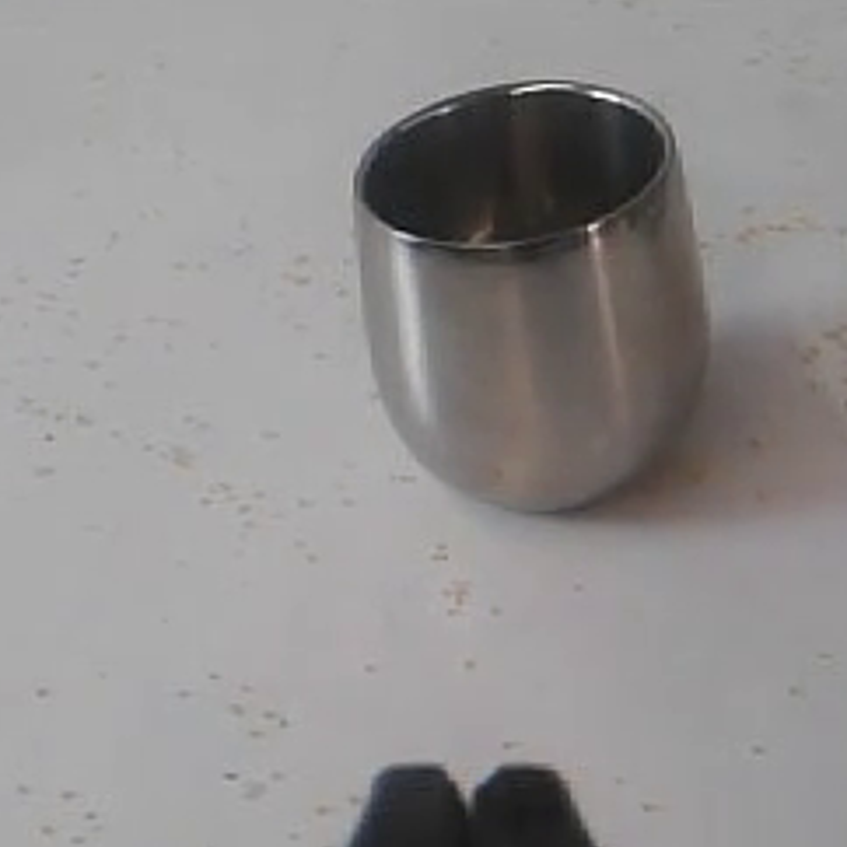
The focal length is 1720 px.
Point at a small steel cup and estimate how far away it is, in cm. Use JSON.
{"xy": [561, 239], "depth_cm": 32.4}
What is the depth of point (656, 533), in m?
0.365
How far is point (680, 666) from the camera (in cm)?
33.3
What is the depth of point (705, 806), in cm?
30.5
